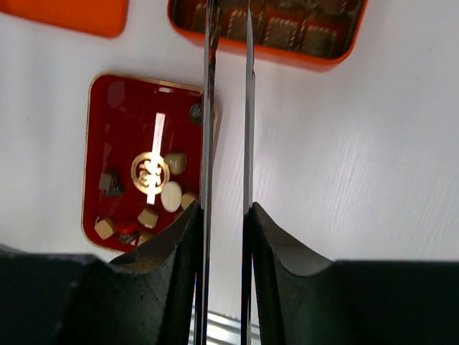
**Question:** With fingers that open to 5 cm, is the brown block at (x=104, y=228) too wide for the gripper to close around it?
A. Yes B. No
**Answer:** B

**Question:** In the displayed image, does the brown block at (x=104, y=228) lie down or up relative to the dark red tray at (x=125, y=103)?
A. up B. down
**Answer:** B

**Question:** Right or left? Which way must the dark red tray at (x=125, y=103) be moved for it to appear horizontally centred in the photo?
A. right B. left
**Answer:** A

**Question:** Assuming the camera doesn't move, which way should the brown block at (x=104, y=228) be pushed sideways so it sits in the horizontal centre of the image?
A. right B. left
**Answer:** A

